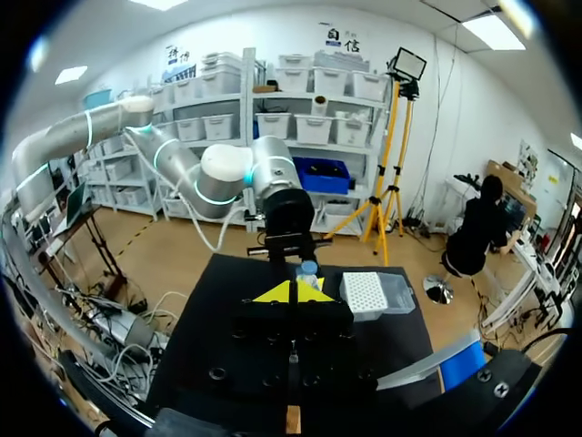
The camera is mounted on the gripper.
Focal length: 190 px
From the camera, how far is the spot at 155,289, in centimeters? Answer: approximately 121.5cm
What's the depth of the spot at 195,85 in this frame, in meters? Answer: approximately 1.313m
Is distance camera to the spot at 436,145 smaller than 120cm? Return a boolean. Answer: false
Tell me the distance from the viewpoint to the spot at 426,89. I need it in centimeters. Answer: approximately 147.1cm
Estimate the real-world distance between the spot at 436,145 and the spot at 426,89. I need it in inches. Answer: approximately 27.5in
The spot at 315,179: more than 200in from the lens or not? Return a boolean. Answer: false
